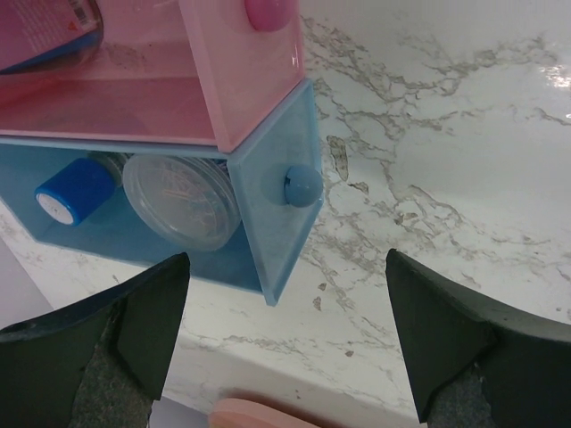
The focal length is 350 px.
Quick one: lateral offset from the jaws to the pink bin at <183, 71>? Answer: left by 2.2 inches
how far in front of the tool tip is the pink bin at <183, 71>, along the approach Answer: 3.7 inches
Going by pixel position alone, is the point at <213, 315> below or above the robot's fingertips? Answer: below
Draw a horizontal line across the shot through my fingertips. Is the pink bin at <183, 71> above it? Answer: yes
